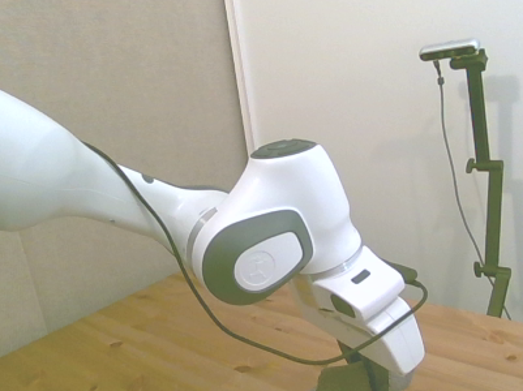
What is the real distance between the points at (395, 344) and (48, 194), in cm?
34.3
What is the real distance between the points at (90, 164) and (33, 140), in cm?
9.6
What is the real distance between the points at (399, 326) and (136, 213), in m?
0.29
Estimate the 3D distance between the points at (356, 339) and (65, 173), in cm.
34.8
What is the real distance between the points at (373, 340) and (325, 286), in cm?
8.0
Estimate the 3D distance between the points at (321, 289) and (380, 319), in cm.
6.6
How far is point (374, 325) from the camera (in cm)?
50.5
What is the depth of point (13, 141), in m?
0.37
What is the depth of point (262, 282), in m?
0.48
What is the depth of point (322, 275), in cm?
53.1
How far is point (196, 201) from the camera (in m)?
0.56
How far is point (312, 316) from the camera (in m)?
0.65
